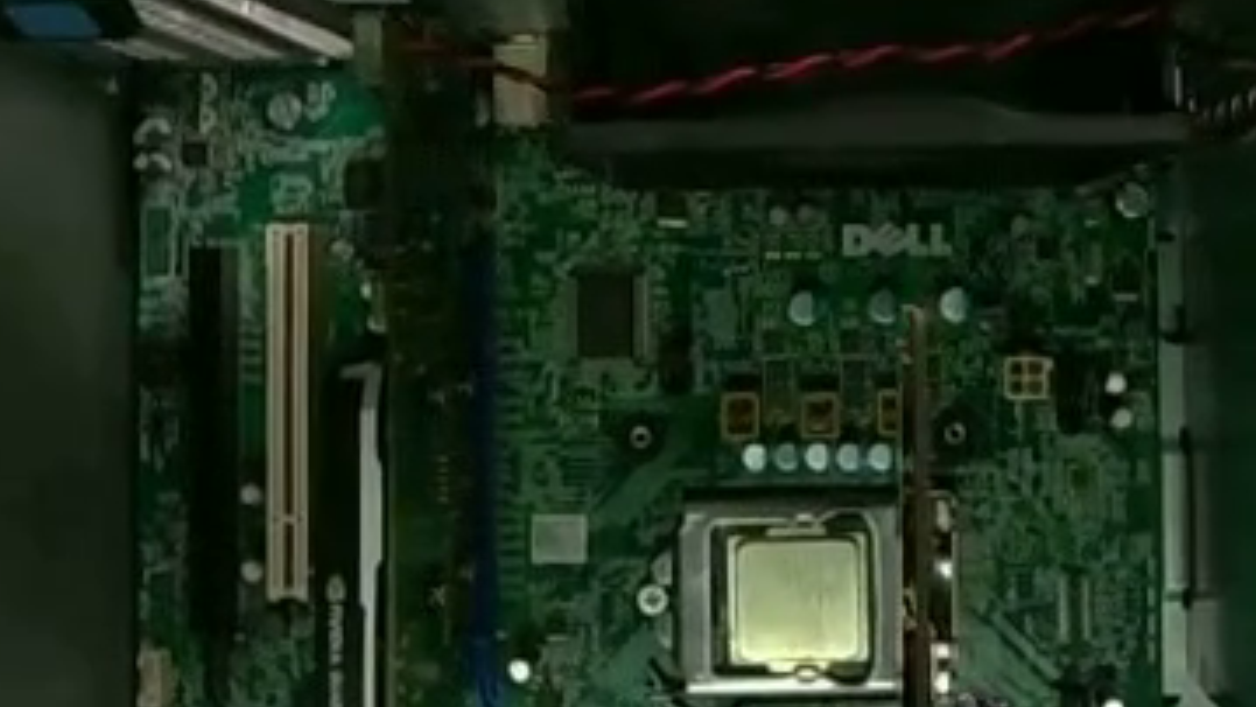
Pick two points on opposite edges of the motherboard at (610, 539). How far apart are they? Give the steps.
Real size ≈ 24.2 cm
Endpoints: (141, 557), (1158, 518)
Apparent size = √((1158 − 141)² + (557 − 518)²) = 1018 px
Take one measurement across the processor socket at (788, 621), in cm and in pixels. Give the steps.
Real size ≈ 4.7 cm
Endpoints: (788, 498), (788, 698)
Apparent size = 698 − 498 = 200 px
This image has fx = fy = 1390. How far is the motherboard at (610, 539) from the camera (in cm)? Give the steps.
Distance = focal length × real size ÷ apparent size = 1390 × 24.2 ÷ 1018 = 33.0 cm
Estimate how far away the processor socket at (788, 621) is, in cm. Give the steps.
Distance = focal length × real size ÷ apparent size = 1390 × 4.7 ÷ 200 = 32.7 cm
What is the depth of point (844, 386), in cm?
33.3
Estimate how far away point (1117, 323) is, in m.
0.336
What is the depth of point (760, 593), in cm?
32.5
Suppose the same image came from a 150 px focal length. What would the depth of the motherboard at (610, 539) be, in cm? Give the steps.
Distance = focal length × real size ÷ apparent size = 150 × 24.2 ÷ 1018 = 3.6 cm
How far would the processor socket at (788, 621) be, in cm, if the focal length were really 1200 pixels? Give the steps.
Distance = focal length × real size ÷ apparent size = 1200 × 4.7 ÷ 200 = 28.2 cm
